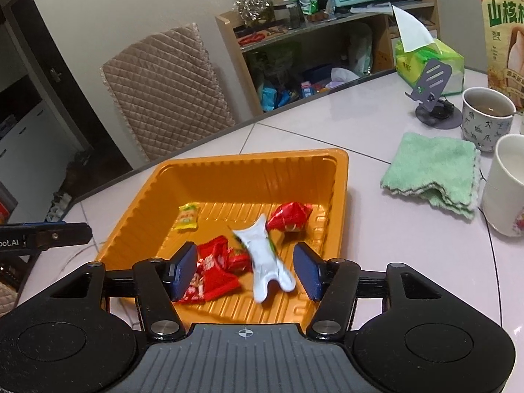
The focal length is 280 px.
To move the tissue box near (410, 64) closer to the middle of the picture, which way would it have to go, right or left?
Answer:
left
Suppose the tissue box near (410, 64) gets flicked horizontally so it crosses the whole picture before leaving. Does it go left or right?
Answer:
left
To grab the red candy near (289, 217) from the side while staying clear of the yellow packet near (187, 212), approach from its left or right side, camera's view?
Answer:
right
